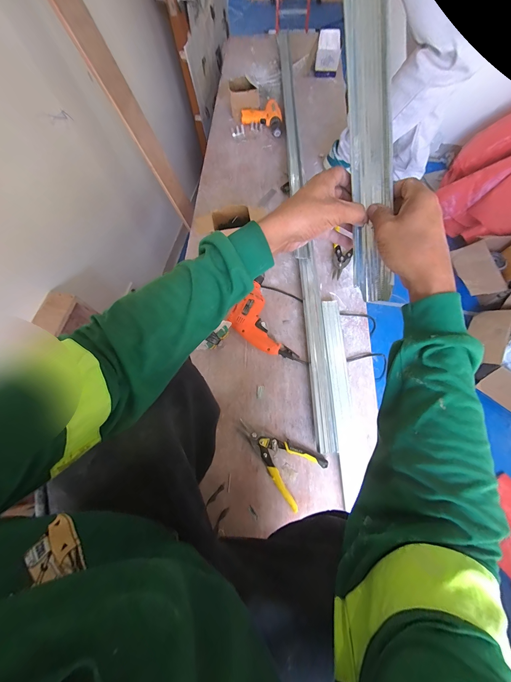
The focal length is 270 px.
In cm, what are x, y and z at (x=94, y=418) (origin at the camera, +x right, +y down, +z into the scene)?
(-16.1, 7.6, 27.2)

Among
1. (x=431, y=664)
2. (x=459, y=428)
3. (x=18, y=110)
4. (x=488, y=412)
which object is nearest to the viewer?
(x=431, y=664)

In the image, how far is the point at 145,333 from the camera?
299 millimetres

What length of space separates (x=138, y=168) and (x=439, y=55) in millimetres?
1203

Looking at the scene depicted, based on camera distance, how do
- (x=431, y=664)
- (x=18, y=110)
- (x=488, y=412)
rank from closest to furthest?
(x=431, y=664) < (x=18, y=110) < (x=488, y=412)

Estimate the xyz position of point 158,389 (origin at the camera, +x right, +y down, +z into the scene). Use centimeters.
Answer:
(-12.8, 6.2, 35.5)

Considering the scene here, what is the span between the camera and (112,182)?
3.968 ft

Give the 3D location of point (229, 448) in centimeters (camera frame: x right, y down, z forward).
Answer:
(-6.8, 27.7, 70.3)

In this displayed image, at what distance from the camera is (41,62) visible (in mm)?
728

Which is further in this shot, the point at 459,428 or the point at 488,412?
the point at 488,412

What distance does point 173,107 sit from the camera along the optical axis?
4.510 ft

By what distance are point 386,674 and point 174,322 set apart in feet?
1.05

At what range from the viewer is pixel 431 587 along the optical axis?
0.654 feet

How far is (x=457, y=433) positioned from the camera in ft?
0.81

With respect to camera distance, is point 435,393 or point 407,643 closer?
point 407,643

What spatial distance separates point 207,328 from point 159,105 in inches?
63.78

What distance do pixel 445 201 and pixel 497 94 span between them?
0.62m

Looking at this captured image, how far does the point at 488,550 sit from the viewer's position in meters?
0.22

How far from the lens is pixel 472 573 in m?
0.21

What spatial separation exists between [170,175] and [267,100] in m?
0.55

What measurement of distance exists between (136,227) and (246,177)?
0.75 m

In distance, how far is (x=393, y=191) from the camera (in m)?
0.33

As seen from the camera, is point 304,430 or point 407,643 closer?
point 407,643
